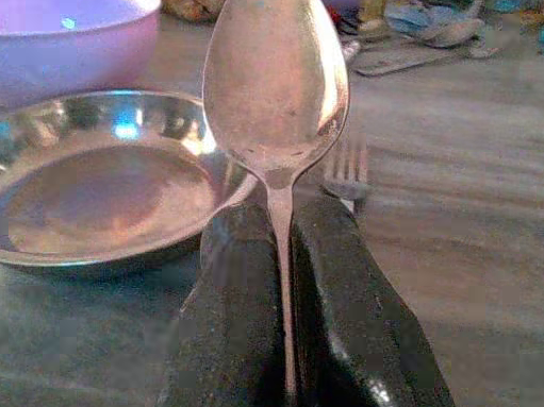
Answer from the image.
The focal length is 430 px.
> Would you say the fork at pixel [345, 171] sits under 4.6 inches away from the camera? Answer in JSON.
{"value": false}
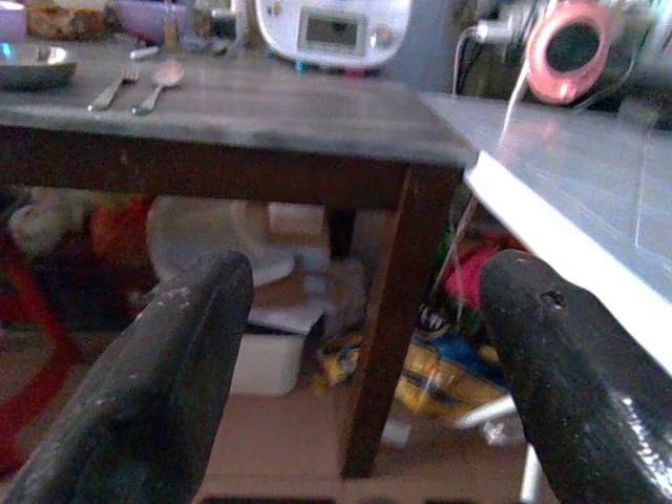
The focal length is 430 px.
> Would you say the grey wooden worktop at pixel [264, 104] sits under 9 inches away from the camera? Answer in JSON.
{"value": false}
